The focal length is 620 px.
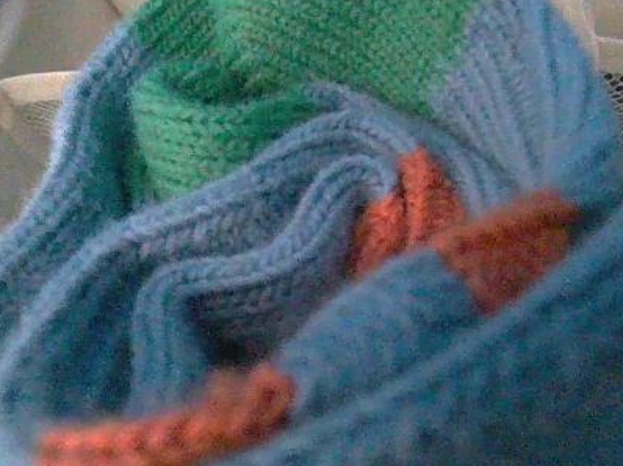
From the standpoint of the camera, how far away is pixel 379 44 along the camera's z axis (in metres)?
0.09

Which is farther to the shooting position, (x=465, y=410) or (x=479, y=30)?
(x=479, y=30)

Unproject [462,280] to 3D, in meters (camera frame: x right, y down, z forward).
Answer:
(0.015, 0.005, 0.059)

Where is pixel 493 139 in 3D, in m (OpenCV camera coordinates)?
(0.024, -0.012, 0.081)

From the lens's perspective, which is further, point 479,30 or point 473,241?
point 479,30

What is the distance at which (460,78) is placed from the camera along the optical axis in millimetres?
85

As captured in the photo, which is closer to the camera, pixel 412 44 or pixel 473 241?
pixel 473 241

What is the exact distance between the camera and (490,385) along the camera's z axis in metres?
0.05

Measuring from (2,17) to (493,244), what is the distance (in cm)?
20.6

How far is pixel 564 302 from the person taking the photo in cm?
5.3

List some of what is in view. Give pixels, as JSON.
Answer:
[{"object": "teal-green sock", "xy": [329, 304]}]

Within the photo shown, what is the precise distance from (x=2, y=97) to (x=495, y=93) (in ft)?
0.57

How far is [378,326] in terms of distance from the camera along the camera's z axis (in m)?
0.06

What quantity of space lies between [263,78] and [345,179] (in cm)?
2.2

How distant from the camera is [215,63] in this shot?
0.09 m

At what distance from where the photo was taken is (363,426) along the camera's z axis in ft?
0.16

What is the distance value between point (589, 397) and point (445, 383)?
0.049 feet

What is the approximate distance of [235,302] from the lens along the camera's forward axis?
0.245ft
